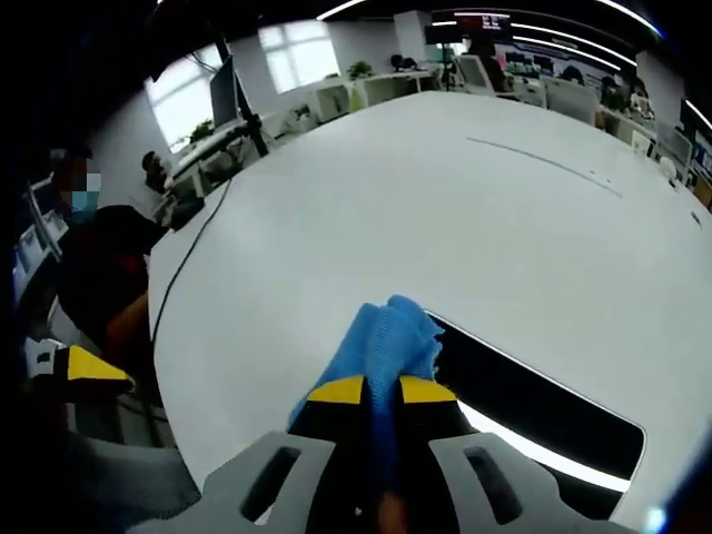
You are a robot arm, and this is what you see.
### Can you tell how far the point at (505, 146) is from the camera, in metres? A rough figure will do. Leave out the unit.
0.31

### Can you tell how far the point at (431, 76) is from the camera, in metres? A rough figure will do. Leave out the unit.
2.72

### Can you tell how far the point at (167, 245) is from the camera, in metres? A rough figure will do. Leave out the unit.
0.36

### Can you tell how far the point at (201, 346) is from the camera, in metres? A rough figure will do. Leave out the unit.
0.18

